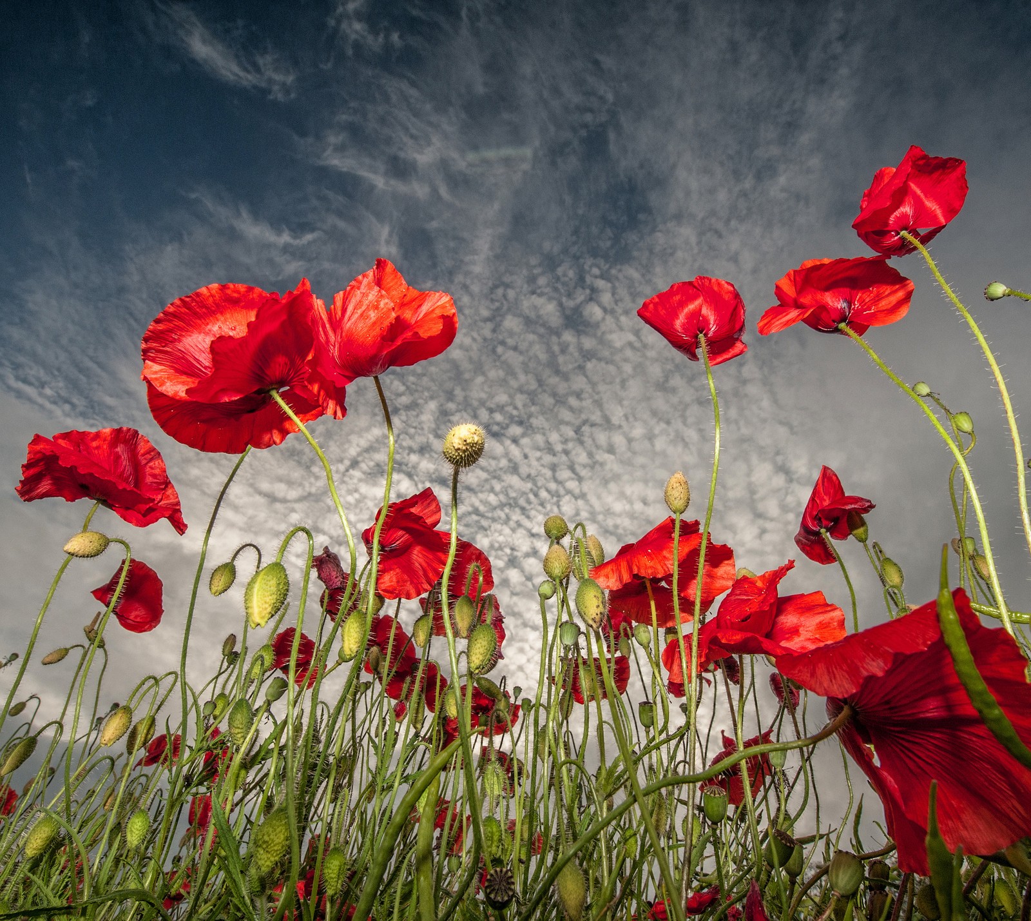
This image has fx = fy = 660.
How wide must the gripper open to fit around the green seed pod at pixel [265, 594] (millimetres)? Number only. 13
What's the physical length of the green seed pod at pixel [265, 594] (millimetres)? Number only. 22
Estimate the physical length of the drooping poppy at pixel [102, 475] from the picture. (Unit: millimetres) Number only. 71
